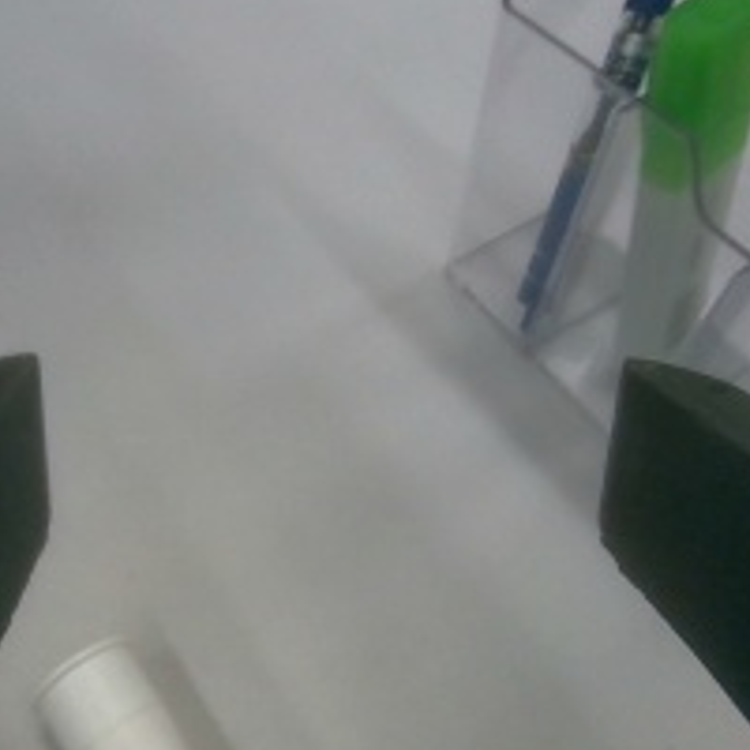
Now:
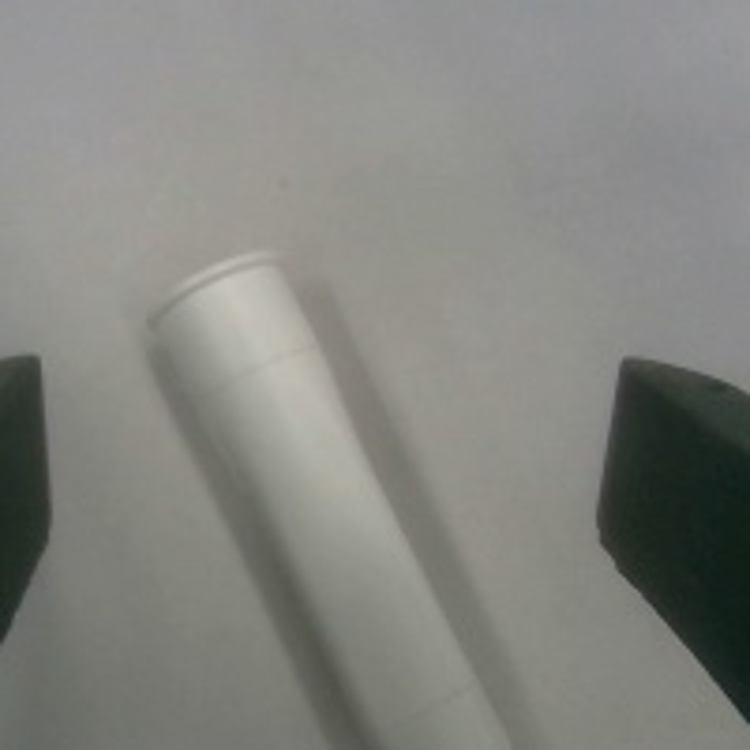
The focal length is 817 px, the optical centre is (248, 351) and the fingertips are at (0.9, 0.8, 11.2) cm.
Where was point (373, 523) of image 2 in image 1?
out of view
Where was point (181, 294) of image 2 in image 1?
[55, 679]
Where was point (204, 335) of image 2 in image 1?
[73, 709]
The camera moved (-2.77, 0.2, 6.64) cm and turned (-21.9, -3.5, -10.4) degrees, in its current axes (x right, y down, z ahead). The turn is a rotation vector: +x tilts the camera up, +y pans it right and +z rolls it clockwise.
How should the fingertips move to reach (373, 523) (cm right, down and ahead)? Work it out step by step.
Match in image 1: out of view, so can't triangulate
Depth ≈ 12.9 cm
Right of the camera = (x − centre x) × depth / focal length = (373 − 248) × 12.9 / 817 = 2.0 cm
Down from the camera = (y − centre y) × depth / focal length = (523 − 351) × 12.9 / 817 = 2.7 cm
Offset = (right, down, depth) − fingertips = (2.0, 2.7, 12.9) − (0.9, 0.8, 11.2) = (1.1, 1.9, 1.7) cm
Between the fingers? no
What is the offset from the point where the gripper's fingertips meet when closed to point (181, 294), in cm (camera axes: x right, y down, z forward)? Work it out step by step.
Match in image 1: (55, 679)
Lens distortion: small
Without the rotation = (55, 679) rotated by (21.9, 3.5, 10.4) degrees = (94, 318)
Parallax in x = 94 − 181 = -87 px
Pixels from centre = 94 − 248 = -154 px
Depth = (focal length × move right − pixels from centre × move ahead) / parallax = (817 × (-2.77) − (-154) × 6.64) / (-87) = (-2263.09 − (-1022.56)) / (-87) = -1240.53 / (-87) = 14.3 cm
Right of the camera = (x − centre x) × depth / focal length = (181 − 248) × 14.3 / 817 = -1.2 cm
Down from the camera = (y − centre y) × depth / focal length = (294 − 351) × 14.3 / 817 = -1.0 cm
Offset = (right, down, depth) − fingertips = (-1.2, -1.0, 14.3) − (0.9, 0.8, 11.2) = (-2.1, -1.8, 3.1) cm
Between the fingers? no
